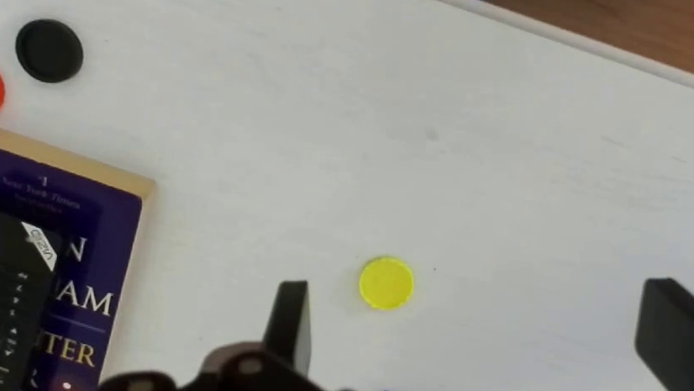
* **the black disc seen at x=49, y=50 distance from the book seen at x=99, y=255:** 10.8 centimeters
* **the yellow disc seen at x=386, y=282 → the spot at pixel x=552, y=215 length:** 10.1 centimeters
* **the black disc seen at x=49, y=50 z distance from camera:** 32.5 centimeters
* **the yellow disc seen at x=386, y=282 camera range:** 35.4 centimeters
